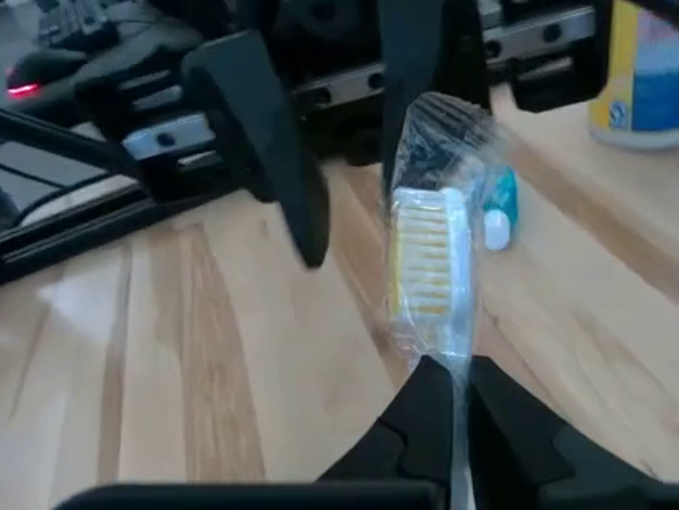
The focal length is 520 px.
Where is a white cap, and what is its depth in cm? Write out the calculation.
Pixel: (497, 223)
Edge pixels: (497, 210), (497, 250)
Size in the image = 250 - 210 = 40 px
Actual size ~ 3.0 cm
Distance from the camera = focal length * actual size / size in the image = 520 * 3.0 / 40 = 39.0 cm
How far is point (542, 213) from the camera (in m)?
0.411
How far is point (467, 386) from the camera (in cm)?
9.0
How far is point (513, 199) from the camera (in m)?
0.409
